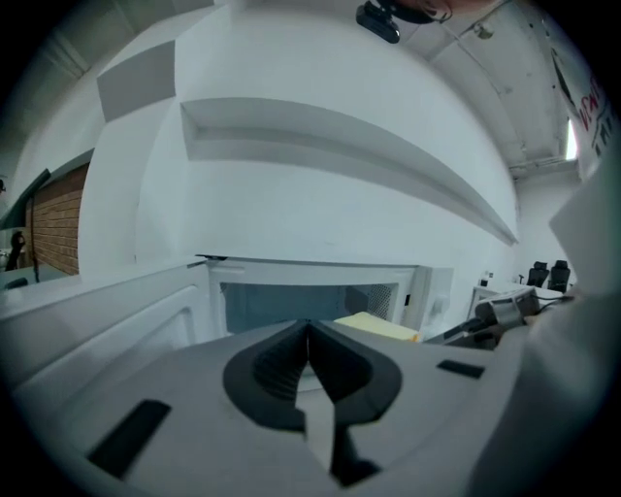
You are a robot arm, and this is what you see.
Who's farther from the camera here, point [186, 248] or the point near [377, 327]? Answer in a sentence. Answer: That's point [186, 248].
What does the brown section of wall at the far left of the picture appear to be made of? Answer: It appears to be made of brick.
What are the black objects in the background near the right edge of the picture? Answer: They appear to be office chairs.
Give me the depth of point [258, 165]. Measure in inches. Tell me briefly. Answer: Somewhere near 19.1in.
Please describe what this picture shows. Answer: The picture is a wide-angle view of a gripper with black fingers in front of what appears to be an open white microwave, in a room with high white walls.
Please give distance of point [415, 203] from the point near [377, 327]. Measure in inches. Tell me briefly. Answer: Looks like 29.5in.
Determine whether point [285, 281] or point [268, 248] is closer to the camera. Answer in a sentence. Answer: That's point [285, 281].
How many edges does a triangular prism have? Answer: Nine edges
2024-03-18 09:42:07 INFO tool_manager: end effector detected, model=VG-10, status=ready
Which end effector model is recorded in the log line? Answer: The recorded end effector model is VG-10.
